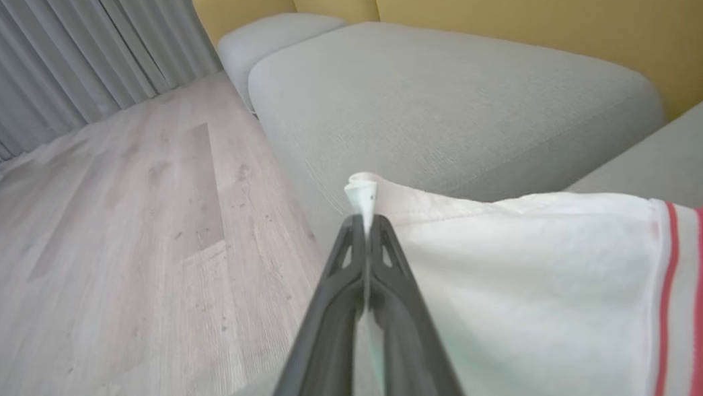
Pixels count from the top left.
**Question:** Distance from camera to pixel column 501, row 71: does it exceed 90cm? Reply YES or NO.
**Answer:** NO.

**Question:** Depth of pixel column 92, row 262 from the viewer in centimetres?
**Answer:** Roughly 111.8cm from the viewpoint.

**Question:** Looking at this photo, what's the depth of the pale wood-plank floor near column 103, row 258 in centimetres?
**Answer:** Looks like 111.7cm.

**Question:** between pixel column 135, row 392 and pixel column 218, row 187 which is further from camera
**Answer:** Pixel column 218, row 187 is further.

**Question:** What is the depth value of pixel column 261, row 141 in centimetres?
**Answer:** Close to 151.9cm.

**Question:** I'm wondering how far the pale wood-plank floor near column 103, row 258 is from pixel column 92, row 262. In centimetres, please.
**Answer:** They're about 4.0cm apart.

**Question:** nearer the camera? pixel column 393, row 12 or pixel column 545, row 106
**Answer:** Pixel column 545, row 106 is closest.

